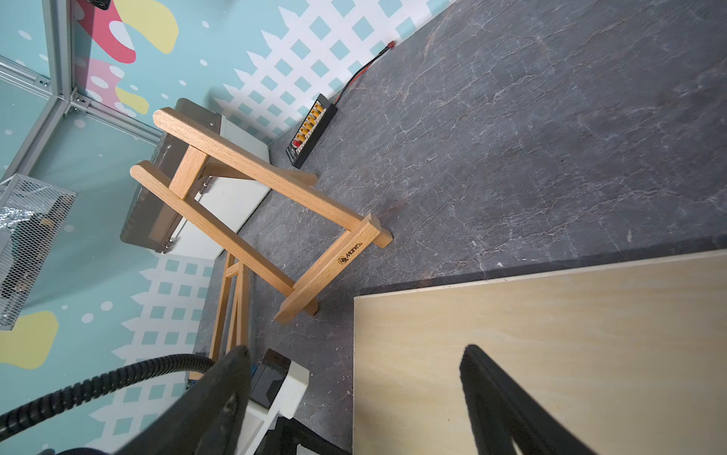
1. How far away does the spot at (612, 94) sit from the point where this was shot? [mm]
Roughly 222 mm.
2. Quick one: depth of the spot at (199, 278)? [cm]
Maybe 78.6 cm.
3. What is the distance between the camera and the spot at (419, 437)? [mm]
238 mm, roughly.
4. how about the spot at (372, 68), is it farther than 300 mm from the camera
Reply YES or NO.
YES
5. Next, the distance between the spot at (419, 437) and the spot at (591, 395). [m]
I'd say 0.143 m.
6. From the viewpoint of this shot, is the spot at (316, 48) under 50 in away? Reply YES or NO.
YES
